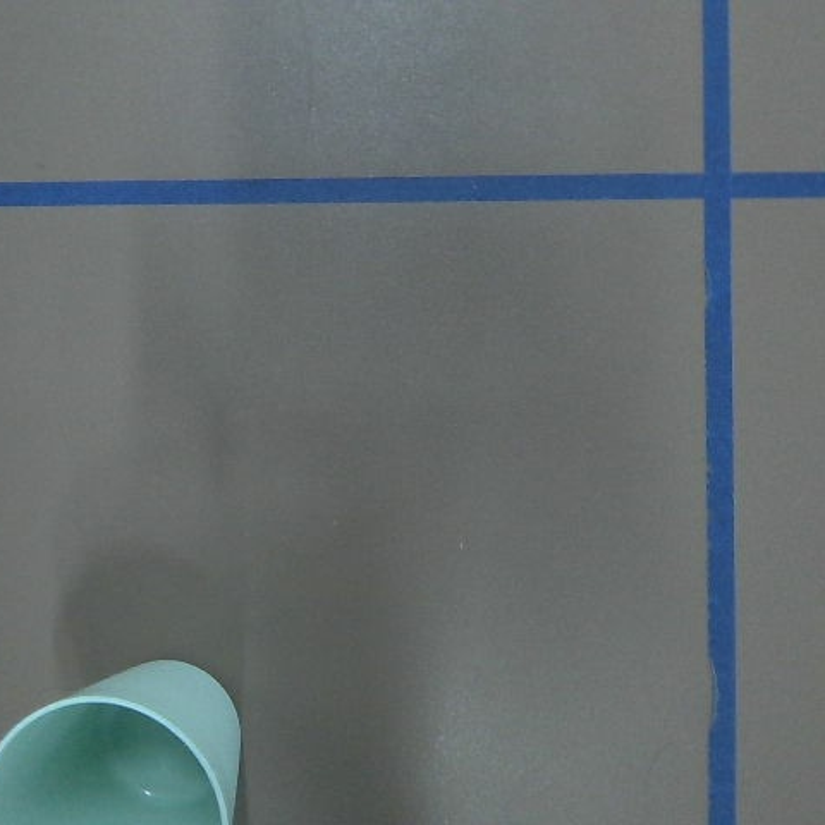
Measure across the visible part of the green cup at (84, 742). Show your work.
True size: about 8.1 cm
Edge pixels: (0, 742), (239, 742)
Size in pixels = 239 - 0 = 239 px
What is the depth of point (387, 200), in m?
0.319
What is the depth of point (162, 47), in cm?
32.8
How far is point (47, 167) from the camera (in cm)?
32.9
